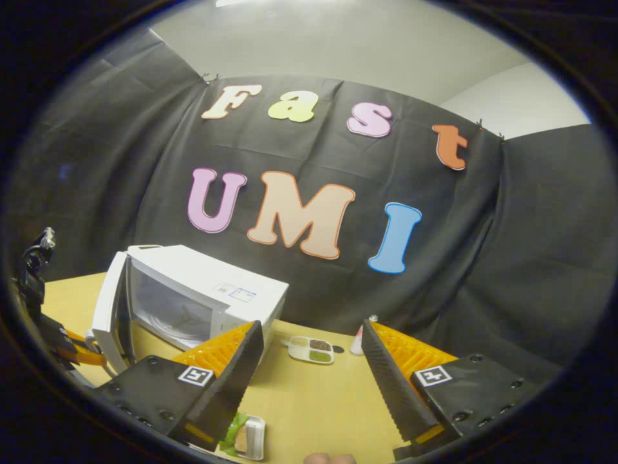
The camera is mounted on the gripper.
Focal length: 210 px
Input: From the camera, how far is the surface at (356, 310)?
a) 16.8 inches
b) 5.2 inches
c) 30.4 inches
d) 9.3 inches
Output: c) 30.4 inches
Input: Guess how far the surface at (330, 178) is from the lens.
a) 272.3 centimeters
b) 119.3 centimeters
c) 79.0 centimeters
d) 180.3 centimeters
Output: c) 79.0 centimeters
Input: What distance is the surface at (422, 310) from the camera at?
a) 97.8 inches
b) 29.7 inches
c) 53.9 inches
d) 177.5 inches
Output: b) 29.7 inches
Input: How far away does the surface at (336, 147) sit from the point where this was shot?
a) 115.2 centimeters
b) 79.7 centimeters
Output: b) 79.7 centimeters
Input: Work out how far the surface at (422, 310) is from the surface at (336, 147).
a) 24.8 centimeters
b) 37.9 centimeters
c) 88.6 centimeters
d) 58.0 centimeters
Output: c) 88.6 centimeters
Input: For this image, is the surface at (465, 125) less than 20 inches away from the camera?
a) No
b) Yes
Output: a) No
